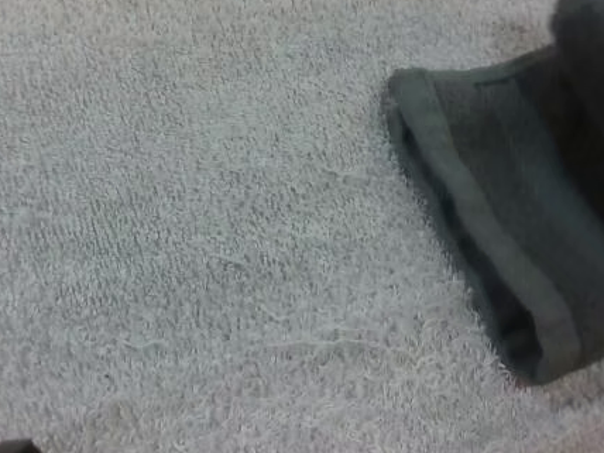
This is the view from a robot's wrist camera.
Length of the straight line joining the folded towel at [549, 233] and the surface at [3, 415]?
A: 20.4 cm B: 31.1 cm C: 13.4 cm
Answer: A: 20.4 cm
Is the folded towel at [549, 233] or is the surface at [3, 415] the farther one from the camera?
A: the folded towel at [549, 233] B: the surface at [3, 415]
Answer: A: the folded towel at [549, 233]
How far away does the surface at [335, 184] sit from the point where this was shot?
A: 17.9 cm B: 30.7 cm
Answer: B: 30.7 cm
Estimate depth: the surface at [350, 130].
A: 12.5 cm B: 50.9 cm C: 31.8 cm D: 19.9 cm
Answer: C: 31.8 cm
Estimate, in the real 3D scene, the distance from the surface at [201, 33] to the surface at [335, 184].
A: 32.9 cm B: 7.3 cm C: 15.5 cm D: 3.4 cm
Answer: B: 7.3 cm
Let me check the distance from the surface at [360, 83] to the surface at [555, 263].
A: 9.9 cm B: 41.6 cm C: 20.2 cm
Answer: A: 9.9 cm
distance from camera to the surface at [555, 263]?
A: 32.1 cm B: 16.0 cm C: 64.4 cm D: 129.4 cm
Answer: A: 32.1 cm
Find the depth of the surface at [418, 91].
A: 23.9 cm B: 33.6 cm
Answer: B: 33.6 cm
